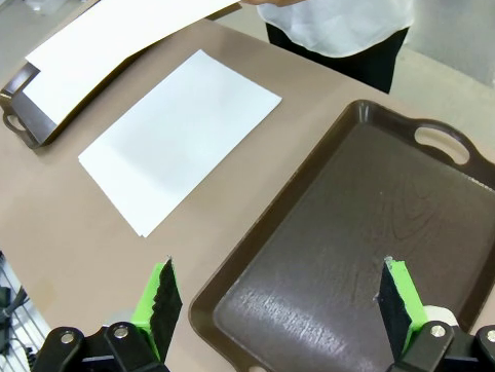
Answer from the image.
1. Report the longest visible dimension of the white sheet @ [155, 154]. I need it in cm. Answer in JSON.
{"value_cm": 30.2}
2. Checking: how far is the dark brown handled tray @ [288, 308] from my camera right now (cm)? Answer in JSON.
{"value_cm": 42.5}
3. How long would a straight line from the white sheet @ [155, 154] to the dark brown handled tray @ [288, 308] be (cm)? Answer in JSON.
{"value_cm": 32.3}
